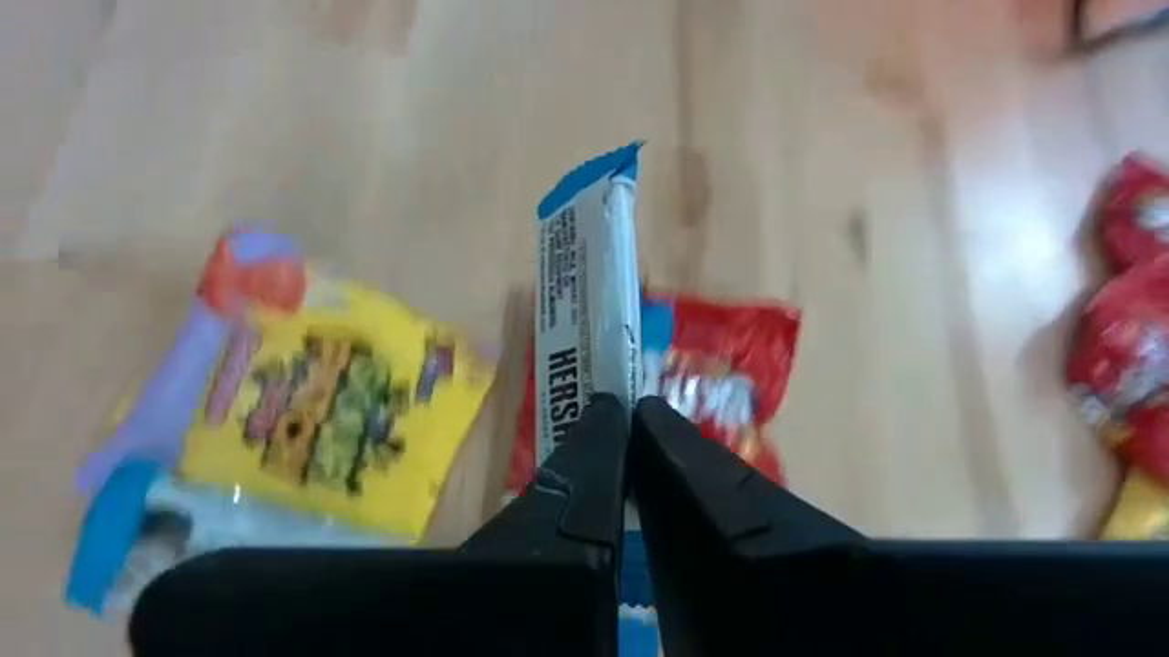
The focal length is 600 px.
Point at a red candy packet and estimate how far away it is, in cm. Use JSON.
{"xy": [1135, 194], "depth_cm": 25.1}
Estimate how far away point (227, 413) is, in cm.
14.7
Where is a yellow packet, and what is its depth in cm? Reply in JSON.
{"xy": [347, 391], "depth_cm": 15.5}
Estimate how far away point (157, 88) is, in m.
0.177
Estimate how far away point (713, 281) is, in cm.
20.1
